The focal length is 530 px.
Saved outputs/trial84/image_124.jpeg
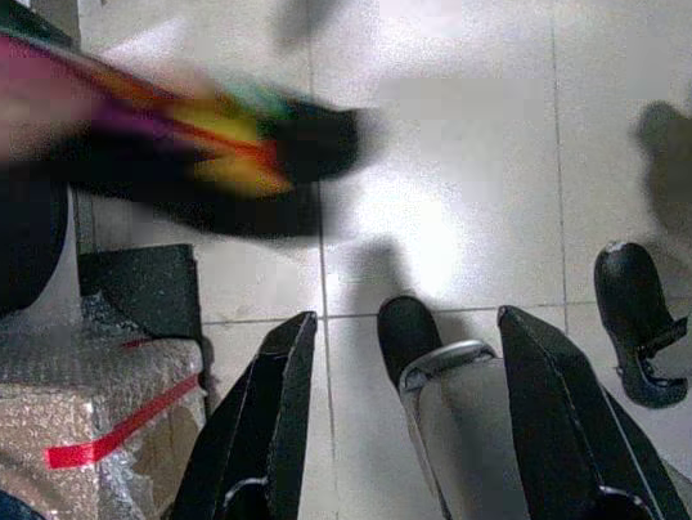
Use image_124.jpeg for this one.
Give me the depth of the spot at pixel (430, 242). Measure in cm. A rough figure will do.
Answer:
62 cm
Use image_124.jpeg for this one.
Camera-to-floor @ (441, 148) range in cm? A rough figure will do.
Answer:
61 cm
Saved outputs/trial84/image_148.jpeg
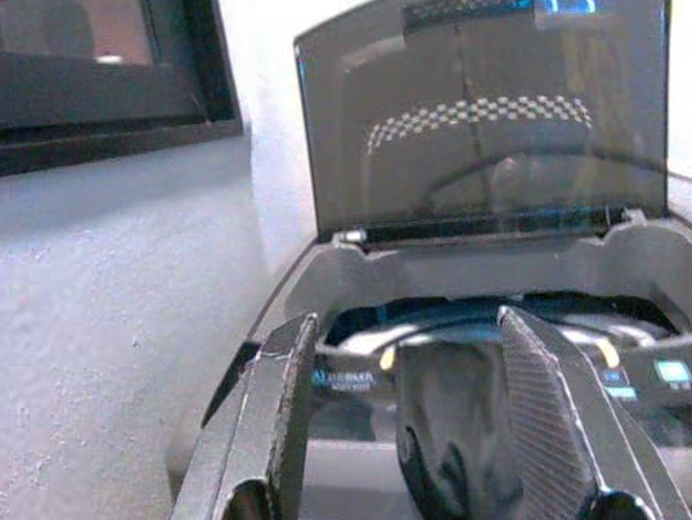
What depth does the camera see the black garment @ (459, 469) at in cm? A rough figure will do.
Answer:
32 cm
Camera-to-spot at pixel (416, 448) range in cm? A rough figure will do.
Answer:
33 cm
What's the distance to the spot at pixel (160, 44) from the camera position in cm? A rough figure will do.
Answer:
73 cm
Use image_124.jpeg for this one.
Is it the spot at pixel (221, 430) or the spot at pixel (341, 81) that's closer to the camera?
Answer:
the spot at pixel (221, 430)
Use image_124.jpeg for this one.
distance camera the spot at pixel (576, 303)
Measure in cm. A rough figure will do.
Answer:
61 cm
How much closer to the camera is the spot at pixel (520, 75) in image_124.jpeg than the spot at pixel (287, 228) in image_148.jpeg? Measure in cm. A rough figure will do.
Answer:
32 cm
